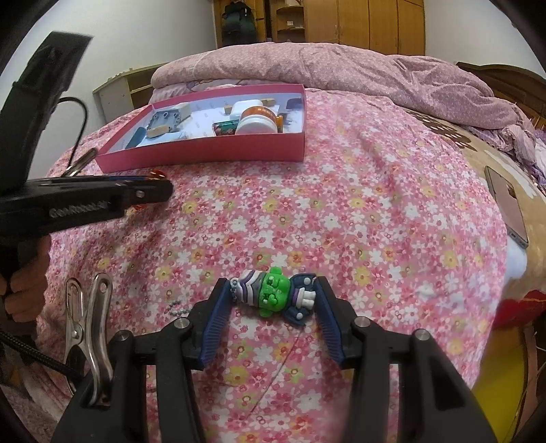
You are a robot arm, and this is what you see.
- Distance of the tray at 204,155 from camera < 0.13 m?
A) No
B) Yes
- A
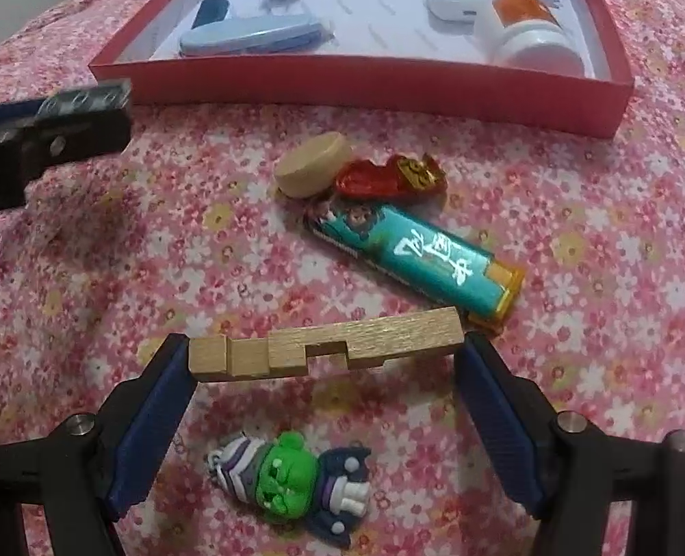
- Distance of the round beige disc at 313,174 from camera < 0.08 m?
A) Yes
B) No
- B
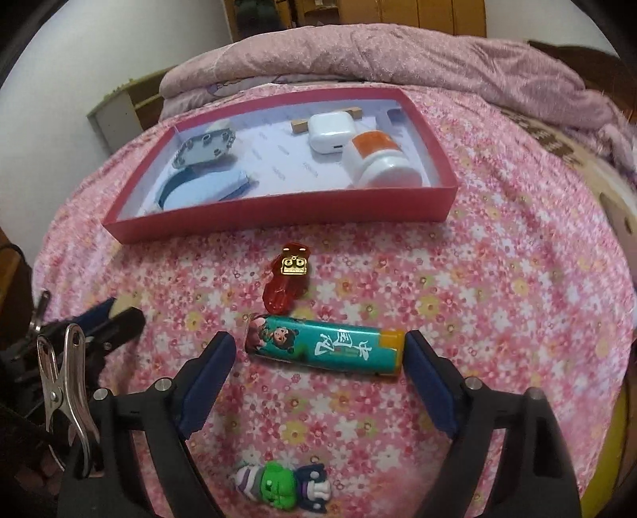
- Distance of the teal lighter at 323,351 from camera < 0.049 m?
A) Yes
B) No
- B
